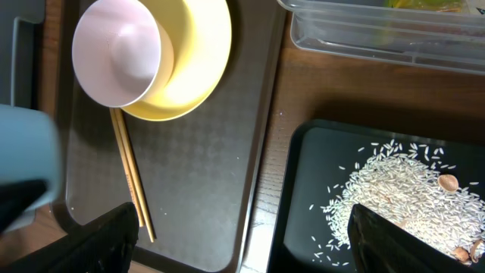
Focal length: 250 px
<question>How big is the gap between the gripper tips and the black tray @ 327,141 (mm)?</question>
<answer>186 millimeters</answer>
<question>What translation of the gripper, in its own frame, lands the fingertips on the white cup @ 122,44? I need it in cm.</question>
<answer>left: 15.0 centimeters, then up: 4.8 centimeters, then forward: 25.3 centimeters</answer>
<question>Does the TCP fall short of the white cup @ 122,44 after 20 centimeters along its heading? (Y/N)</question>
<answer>Y</answer>
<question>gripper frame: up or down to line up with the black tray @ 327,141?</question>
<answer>down</answer>
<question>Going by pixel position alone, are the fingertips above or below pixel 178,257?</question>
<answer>above</answer>
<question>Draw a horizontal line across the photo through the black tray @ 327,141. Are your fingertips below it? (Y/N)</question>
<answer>Y</answer>
